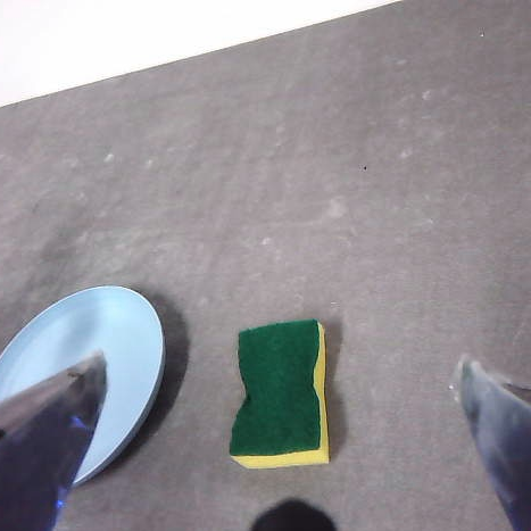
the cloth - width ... 6.0 centimeters.
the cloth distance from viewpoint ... 36.7 centimeters.
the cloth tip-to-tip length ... 10.4 centimeters.
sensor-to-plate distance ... 49.8 centimeters.
